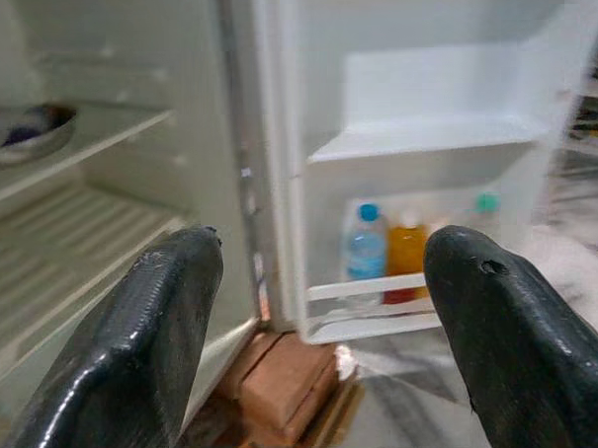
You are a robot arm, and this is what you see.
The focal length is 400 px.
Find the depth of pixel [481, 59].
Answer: ~51.3 centimeters.
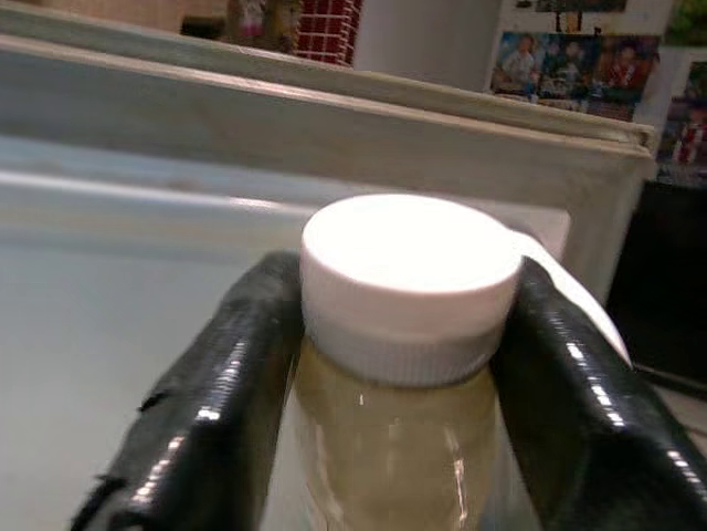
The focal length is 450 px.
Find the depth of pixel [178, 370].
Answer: ~6.1 centimeters.
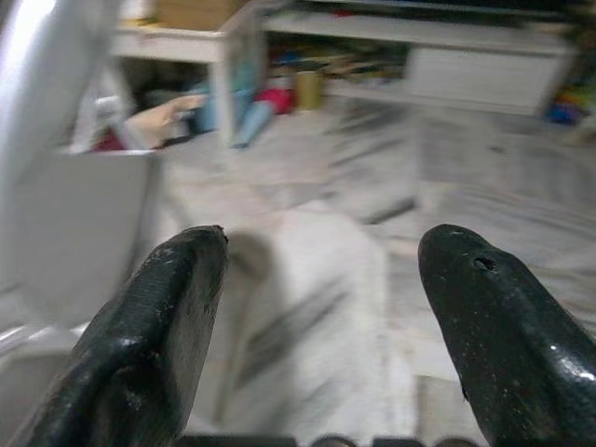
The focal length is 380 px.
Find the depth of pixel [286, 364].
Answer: ~81.8 centimeters.
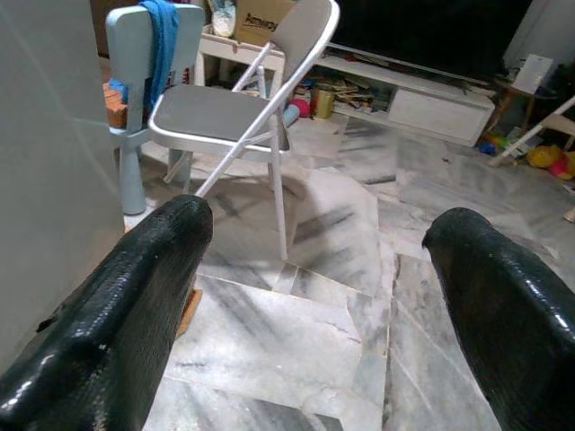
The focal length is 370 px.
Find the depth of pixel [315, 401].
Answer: ~86.0 centimeters.
